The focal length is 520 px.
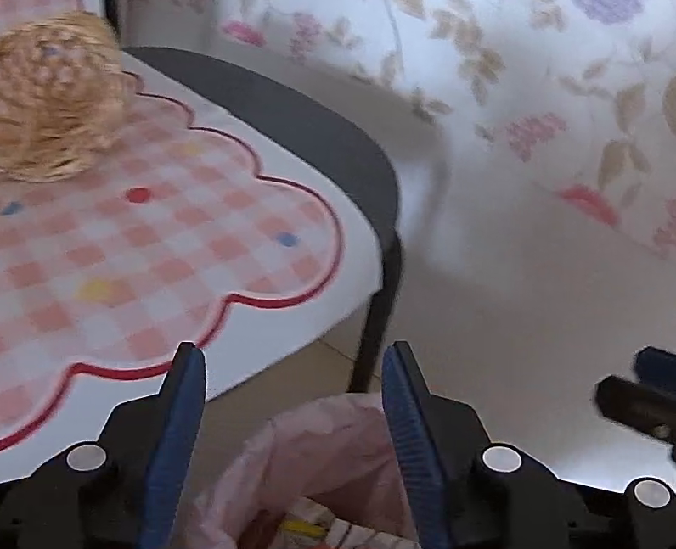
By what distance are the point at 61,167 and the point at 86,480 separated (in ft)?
0.80

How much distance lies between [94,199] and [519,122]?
1.465 feet

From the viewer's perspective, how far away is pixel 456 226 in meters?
0.63

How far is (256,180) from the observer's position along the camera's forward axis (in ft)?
0.97

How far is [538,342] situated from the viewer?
64.1 centimetres

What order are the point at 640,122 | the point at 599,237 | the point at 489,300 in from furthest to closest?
the point at 489,300 → the point at 599,237 → the point at 640,122

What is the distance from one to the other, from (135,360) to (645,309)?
1.840 feet

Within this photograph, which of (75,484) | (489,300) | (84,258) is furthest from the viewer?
(489,300)

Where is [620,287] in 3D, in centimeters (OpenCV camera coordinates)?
(32.9, 2.1, 54.8)

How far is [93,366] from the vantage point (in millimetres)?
184

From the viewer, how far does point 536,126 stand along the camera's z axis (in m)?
0.52

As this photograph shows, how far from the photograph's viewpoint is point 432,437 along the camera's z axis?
8.9 cm

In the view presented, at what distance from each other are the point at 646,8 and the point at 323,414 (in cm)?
48.5

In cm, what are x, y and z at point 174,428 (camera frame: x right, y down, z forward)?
(-2.9, 2.9, 9.0)

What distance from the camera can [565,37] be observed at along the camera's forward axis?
0.46 metres

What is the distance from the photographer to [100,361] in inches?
7.36

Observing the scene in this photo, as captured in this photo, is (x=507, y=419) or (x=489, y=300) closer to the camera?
(x=489, y=300)

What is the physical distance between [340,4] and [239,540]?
1.930ft

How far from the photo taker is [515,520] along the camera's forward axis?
0.07 m

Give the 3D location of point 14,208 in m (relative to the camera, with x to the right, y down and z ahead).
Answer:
(-0.164, -0.031, 0.228)

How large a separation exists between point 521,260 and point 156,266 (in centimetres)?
48.3

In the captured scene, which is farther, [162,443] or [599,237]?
[599,237]

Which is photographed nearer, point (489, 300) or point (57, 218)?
point (57, 218)
